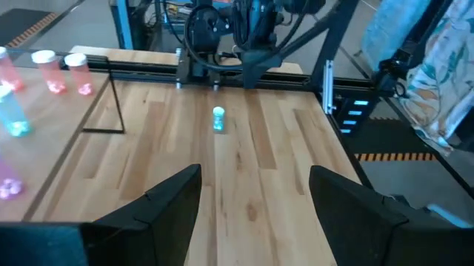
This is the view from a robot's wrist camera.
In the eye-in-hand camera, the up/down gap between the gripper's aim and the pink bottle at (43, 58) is 43 mm up.
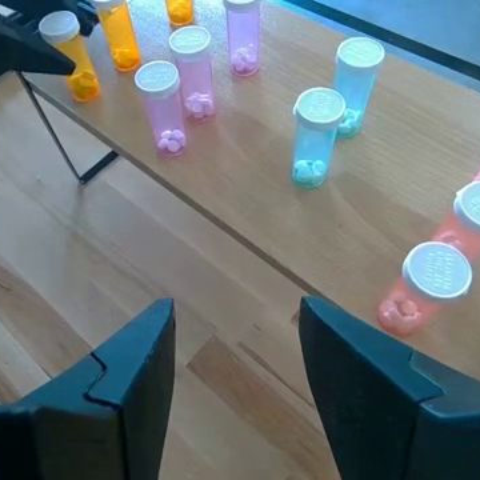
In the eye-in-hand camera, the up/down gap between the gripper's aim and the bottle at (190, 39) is 79 mm up.
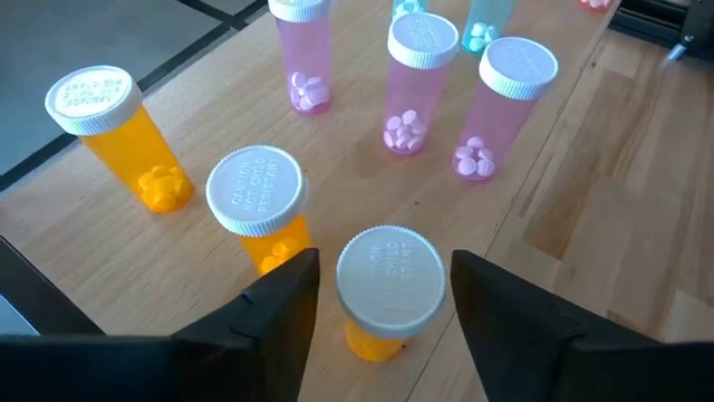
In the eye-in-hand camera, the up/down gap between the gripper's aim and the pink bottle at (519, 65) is 58 mm up.
